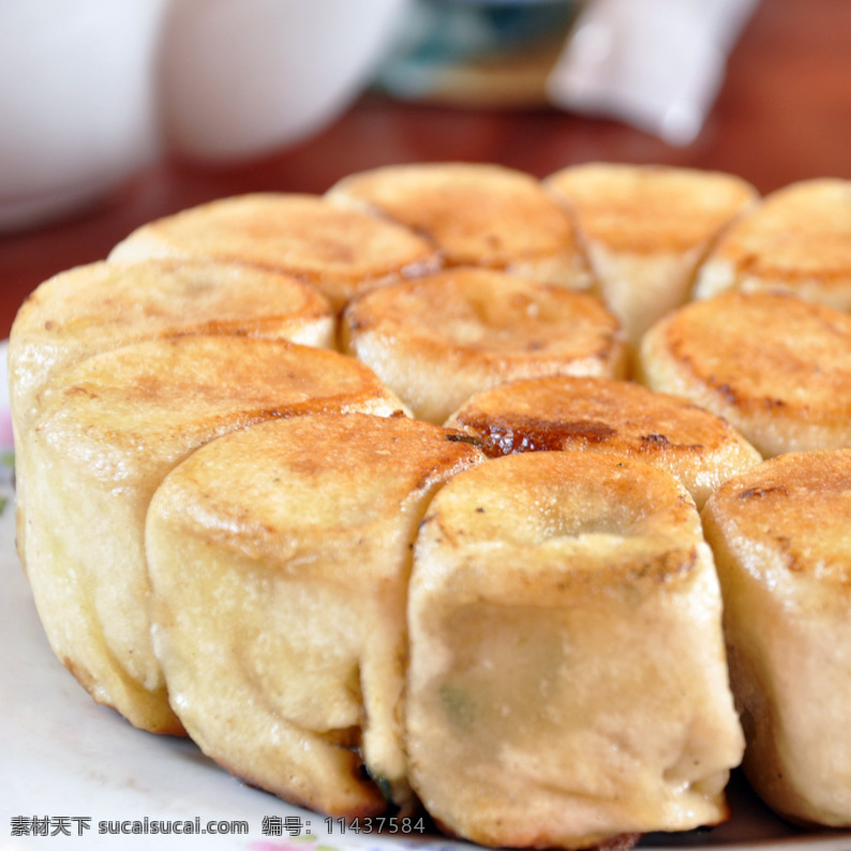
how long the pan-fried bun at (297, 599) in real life In the real world, the longest dimension of the pan-fried bun at (297, 599) is about 5.2cm.
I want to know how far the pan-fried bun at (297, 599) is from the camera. The depth of the pan-fried bun at (297, 599) is 27.9cm.
